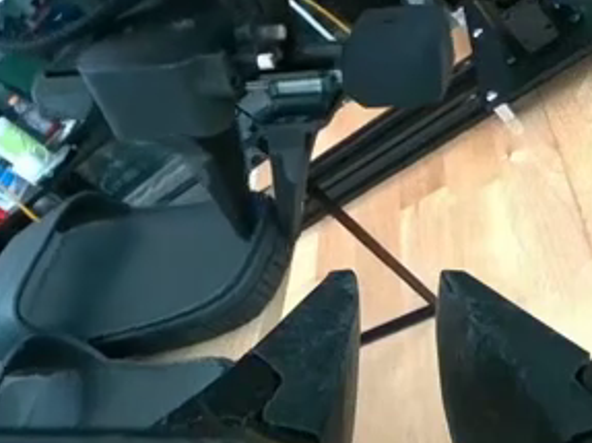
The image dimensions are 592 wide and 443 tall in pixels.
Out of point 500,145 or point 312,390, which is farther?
point 500,145

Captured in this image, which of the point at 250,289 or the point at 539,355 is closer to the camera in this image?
the point at 539,355

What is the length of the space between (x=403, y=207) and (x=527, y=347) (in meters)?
0.493

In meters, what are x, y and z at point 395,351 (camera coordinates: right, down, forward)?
(0.069, 0.090, 0.468)

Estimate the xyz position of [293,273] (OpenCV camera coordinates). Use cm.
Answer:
(-0.1, 4.7, 62.9)

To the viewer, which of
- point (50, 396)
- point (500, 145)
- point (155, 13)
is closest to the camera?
point (155, 13)

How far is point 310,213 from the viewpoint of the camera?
655mm

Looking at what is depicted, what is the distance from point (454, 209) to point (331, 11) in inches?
17.27

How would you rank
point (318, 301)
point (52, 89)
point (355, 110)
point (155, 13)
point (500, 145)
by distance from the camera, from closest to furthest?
1. point (318, 301)
2. point (155, 13)
3. point (52, 89)
4. point (500, 145)
5. point (355, 110)

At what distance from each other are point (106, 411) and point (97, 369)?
0.027 meters

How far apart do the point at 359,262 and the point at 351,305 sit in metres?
0.473

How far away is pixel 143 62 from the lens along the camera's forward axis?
239mm

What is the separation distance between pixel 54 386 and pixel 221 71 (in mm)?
194

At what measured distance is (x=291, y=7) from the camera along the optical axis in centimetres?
28.4

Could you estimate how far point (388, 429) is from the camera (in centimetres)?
43.0

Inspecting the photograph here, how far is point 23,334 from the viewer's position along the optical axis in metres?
0.358

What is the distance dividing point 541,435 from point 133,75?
21.0 centimetres

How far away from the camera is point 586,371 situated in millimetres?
69

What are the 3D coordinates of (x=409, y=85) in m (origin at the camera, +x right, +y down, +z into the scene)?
(0.045, -0.053, 0.257)

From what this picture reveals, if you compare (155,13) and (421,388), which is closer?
(155,13)

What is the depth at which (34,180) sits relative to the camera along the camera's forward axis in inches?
90.75

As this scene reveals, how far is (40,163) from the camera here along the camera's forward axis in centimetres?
228.9

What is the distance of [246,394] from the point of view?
2.62 inches
